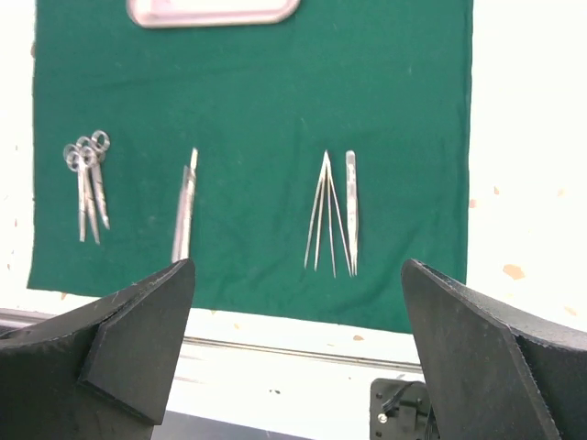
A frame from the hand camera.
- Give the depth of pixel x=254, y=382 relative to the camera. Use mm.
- ~427 mm
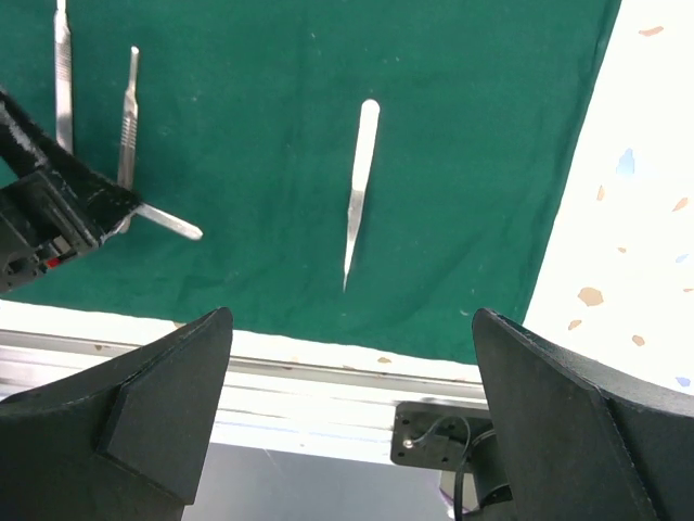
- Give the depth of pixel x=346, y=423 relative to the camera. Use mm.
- ~396 mm
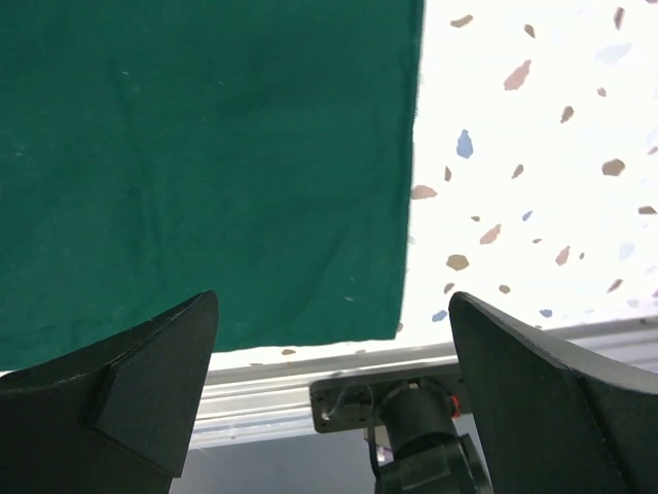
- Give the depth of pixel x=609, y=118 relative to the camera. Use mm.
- ~288 mm
